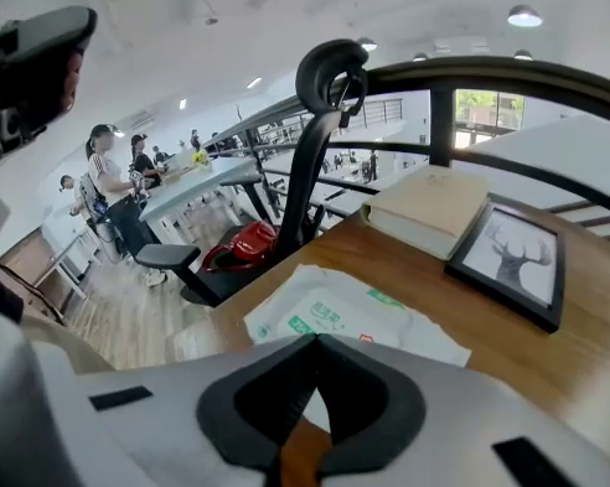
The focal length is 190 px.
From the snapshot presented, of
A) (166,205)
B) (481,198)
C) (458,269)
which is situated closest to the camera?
(458,269)

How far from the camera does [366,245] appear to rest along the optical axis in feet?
0.888

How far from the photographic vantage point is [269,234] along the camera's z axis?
809mm

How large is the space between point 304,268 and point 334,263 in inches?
2.28

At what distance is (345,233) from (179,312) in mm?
1564

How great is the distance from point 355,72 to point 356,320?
47.8 centimetres

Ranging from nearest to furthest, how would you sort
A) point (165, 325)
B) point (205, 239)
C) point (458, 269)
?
1. point (458, 269)
2. point (165, 325)
3. point (205, 239)

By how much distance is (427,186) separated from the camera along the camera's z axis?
10.86 inches

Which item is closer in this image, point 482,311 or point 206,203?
point 482,311

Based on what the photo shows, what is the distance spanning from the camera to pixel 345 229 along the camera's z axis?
12.36 inches

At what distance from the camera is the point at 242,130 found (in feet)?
4.404

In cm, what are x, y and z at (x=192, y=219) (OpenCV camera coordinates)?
(-175.2, -35.8, 272.1)

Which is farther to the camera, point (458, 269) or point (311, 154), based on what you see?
point (311, 154)

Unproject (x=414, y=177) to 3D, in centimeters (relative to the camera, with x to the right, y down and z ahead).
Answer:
(20.6, -12.5, 30.8)

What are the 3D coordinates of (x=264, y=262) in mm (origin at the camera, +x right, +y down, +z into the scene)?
(-163, 75, 753)

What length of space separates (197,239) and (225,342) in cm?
228.6

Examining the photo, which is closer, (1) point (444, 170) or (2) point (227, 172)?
(1) point (444, 170)

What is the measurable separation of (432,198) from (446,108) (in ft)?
0.984

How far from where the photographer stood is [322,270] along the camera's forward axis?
0.212 meters

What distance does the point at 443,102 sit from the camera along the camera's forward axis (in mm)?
314

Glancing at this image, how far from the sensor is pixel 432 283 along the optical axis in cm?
19.2

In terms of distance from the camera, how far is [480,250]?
0.186 meters

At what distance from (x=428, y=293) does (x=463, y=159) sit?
16.19 inches
